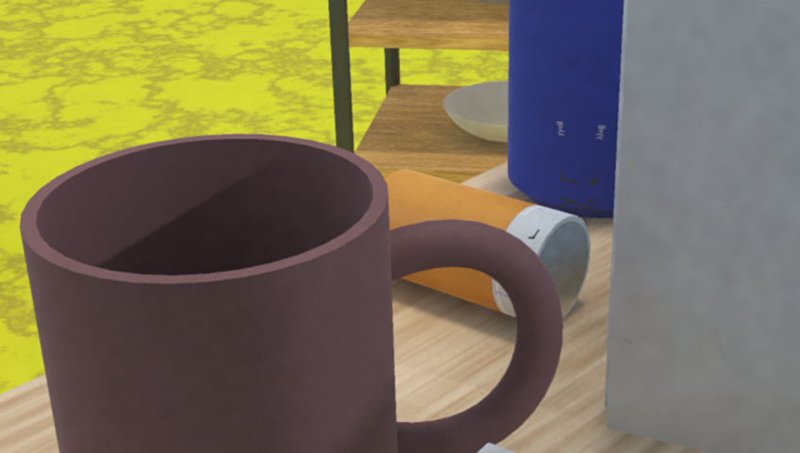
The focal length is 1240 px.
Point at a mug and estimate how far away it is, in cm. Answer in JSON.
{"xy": [260, 325], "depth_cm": 21.7}
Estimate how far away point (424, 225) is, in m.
0.251
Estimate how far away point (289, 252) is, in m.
0.281
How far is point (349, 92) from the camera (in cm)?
133.9
